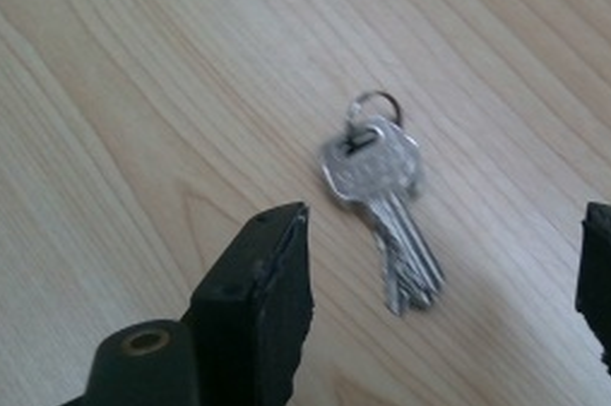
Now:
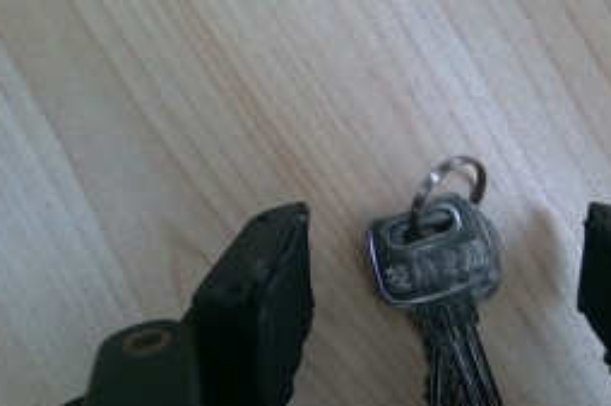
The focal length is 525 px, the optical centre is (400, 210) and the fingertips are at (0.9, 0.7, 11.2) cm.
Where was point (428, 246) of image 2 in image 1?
[363, 154]
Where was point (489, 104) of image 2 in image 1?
[395, 62]
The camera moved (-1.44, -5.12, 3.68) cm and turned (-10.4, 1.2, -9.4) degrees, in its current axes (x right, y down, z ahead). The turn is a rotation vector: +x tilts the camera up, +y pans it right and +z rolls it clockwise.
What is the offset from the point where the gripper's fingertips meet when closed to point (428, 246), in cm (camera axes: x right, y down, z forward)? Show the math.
In image 1: (363, 154)
Lens distortion: small
With the camera's turn undone = (363, 154) rotated by (10.4, -1.2, 9.4) degrees = (368, 48)
Shift in y = 48 - 246 = -198 px
Pixels from centre = 48 - 210 = -162 px
Depth = (focal length * move down - pixels from centre * move ahead) / shift = (525 * (-5.12) - (-162) * 3.68) / (-198) = (-2688 - (-596.16)) / (-198) = -2091.84 / (-198) = 10.6 cm
Right of the camera = (x - centre x) * depth / focal length = (428 - 400) * 10.6 / 525 = 0.6 cm
Down from the camera = (y - centre y) * depth / focal length = (246 - 210) * 10.6 / 525 = 0.7 cm
From the fingertips = (right, down, depth) - fingertips = (0.6, 0.7, 10.6) - (0.9, 0.7, 11.2) = (-0.3, 0.0, -0.6) cm
Between the fingers? yes
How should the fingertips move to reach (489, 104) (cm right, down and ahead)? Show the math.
In image 1: (395, 62)
Lens distortion: small
With the camera's turn undone = (395, 62) rotated by (10.4, -1.2, 9.4) degrees = (417, -47)
Shift in y = -47 - 104 = -151 px
Pixels from centre = -47 - 210 = -257 px
Depth = (focal length * move down - pixels from centre * move ahead) / shift = (525 * (-5.12) - (-257) * 3.68) / (-151) = (-2688 - (-945.76)) / (-151) = -1742.24 / (-151) = 11.5 cm
Right of the camera = (x - centre x) * depth / focal length = (489 - 400) * 11.5 / 525 = 1.9 cm
Down from the camera = (y - centre y) * depth / focal length = (104 - 210) * 11.5 / 525 = -2.3 cm
From the fingertips = (right, down, depth) - fingertips = (1.9, -2.3, 11.5) - (0.9, 0.7, 11.2) = (1.0, -3.0, 0.3) cm
Between the fingers? no
